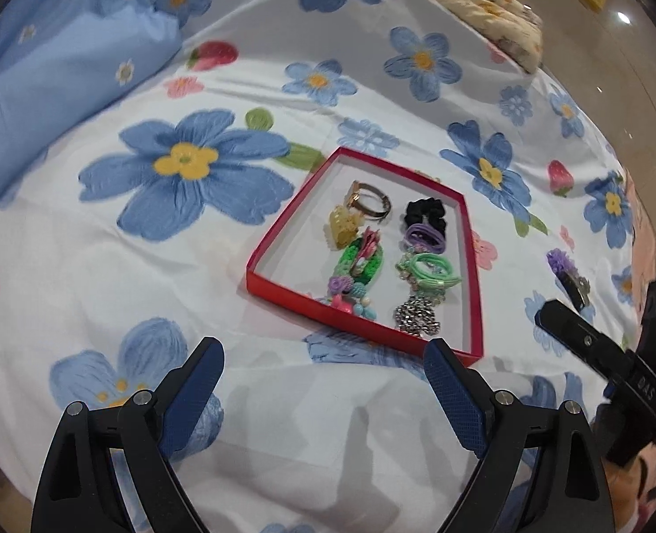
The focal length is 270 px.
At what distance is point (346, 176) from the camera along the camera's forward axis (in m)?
0.376

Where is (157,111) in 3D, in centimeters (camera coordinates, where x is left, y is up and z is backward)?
(27.9, 25.4, -33.0)

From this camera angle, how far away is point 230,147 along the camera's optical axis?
0.328 metres

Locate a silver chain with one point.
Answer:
(416, 316)

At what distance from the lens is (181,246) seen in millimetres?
214

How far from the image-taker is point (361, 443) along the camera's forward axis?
0.411 feet

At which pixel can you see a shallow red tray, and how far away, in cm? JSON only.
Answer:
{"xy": [359, 324], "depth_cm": 20.4}

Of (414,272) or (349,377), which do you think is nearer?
(349,377)

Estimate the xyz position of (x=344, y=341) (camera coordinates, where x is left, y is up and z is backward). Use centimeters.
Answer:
(-1.3, -5.9, -21.2)

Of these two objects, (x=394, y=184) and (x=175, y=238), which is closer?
(x=175, y=238)

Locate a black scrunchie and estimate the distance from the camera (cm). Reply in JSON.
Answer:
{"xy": [425, 214], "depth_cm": 33.7}

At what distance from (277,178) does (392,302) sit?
0.198 metres

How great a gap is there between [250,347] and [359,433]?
0.268ft

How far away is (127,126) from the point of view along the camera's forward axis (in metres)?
0.293

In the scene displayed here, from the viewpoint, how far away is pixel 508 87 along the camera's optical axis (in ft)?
1.451

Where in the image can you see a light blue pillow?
(61,77)

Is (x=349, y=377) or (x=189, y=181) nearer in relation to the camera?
(x=349, y=377)

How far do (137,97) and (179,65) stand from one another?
0.151 meters

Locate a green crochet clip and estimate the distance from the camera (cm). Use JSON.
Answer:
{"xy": [359, 258], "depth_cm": 24.1}

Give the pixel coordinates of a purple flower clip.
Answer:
(568, 267)

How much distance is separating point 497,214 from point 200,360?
505 mm

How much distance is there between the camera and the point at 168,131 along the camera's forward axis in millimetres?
315

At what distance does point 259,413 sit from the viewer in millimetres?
120
